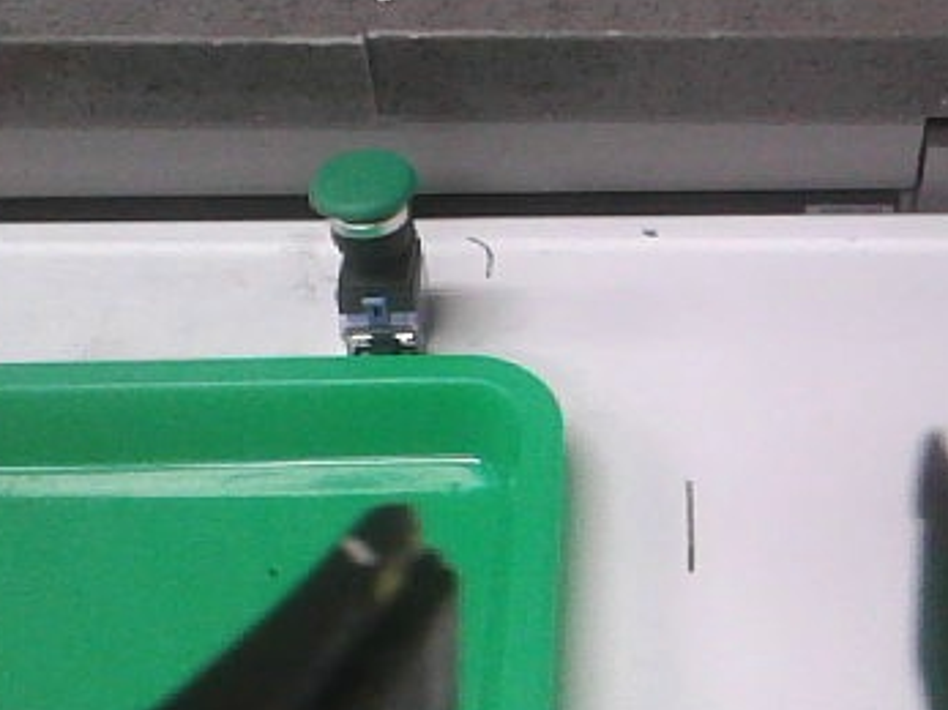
Prompt: tcp to the green button along the approach axis, how far
Response: 35.5 cm.

Prompt: Sideways, where's the green button compared to the fingertips?
Response: Left by 10.9 cm.

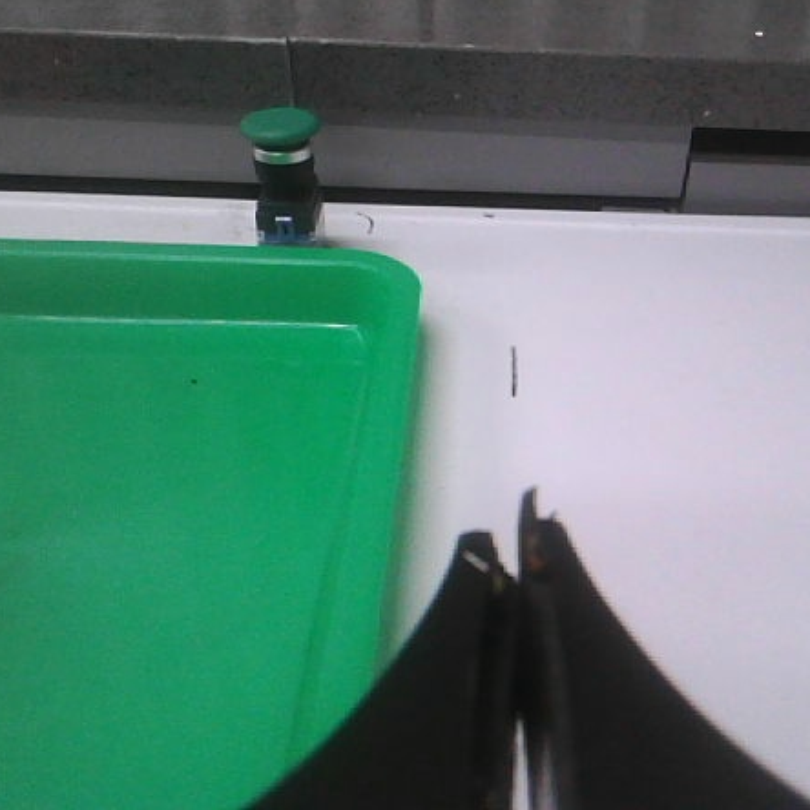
Prompt: tcp to the green button along the approach axis, how far
Response: 34.3 cm.

Prompt: Sideways, where's the green button compared to the fingertips?
Response: Left by 11.2 cm.

